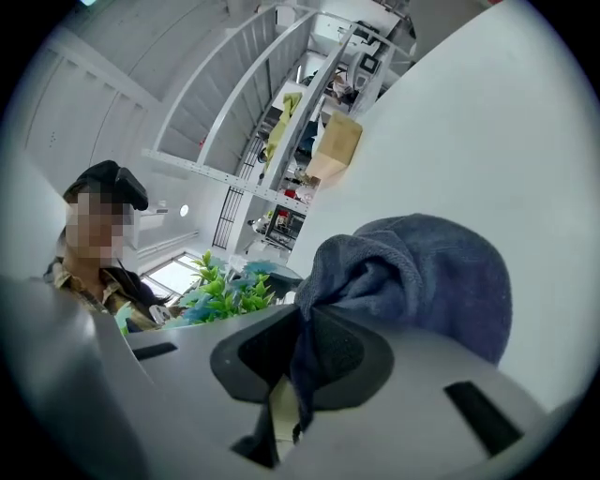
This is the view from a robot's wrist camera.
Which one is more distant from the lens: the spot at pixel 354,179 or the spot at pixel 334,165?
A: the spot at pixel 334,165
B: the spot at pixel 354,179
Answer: A
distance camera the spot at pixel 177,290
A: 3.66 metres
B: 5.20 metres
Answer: A
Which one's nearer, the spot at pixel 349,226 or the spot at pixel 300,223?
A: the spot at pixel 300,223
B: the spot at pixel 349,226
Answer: B
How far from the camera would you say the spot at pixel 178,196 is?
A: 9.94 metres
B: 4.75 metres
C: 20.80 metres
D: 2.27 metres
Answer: B
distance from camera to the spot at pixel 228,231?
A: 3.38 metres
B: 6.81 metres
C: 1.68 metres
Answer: B
